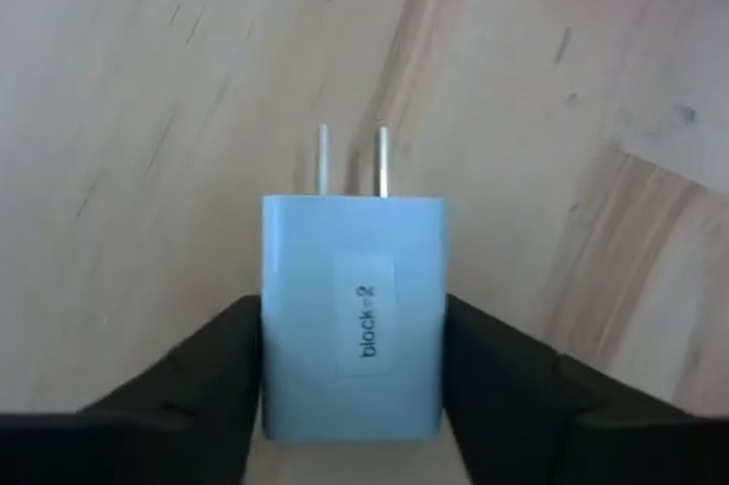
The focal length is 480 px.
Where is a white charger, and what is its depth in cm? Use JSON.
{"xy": [353, 247], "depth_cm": 8.7}
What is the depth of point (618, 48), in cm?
11.4
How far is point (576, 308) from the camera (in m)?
0.114
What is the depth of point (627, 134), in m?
0.115
